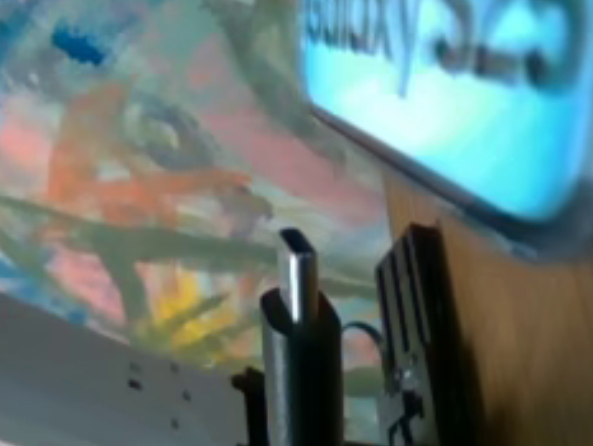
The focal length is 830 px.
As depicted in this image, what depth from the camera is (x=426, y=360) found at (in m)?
0.531

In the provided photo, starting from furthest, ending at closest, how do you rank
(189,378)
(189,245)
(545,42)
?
(189,245), (189,378), (545,42)

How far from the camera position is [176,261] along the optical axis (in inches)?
48.71

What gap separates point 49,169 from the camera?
1.079 meters

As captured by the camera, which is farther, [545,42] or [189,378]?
[189,378]

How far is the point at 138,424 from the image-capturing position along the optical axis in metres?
0.412

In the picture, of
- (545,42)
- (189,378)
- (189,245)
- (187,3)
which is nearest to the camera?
(545,42)

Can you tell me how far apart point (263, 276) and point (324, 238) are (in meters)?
0.127

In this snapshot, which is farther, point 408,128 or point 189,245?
point 189,245

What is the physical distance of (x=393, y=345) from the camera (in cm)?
57.7

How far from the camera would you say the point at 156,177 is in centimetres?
109.7

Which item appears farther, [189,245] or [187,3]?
[189,245]

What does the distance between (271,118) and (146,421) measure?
65.4 centimetres

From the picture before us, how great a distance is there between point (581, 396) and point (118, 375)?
0.787ft

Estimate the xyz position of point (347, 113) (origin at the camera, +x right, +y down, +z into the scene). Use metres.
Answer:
(0.004, -0.009, 0.069)

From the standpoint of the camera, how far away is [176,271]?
125.3cm

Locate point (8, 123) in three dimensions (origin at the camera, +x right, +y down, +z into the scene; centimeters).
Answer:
(-35.3, -12.1, 101.1)

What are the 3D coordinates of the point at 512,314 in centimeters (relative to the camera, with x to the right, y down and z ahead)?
(13.1, 5.6, 50.1)

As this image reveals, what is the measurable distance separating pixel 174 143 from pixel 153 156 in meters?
0.035

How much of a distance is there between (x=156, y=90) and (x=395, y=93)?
95.5 centimetres

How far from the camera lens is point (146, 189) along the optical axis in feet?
3.652

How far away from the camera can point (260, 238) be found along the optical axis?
1202 mm

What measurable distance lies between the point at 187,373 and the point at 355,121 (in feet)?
1.290
